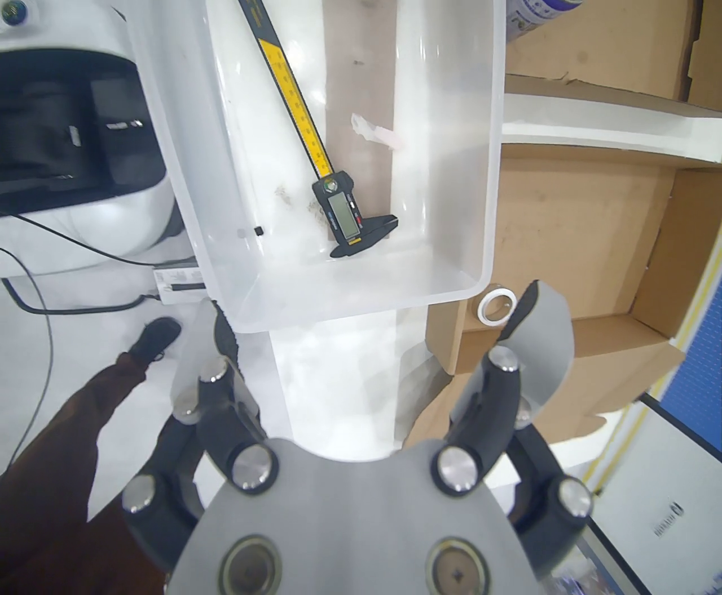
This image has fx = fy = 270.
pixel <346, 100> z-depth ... 0.221 meters
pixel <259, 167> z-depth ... 0.233 meters
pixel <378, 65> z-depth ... 0.214 meters
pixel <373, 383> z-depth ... 0.353 meters
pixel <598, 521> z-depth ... 2.222 meters
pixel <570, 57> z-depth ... 0.229 meters
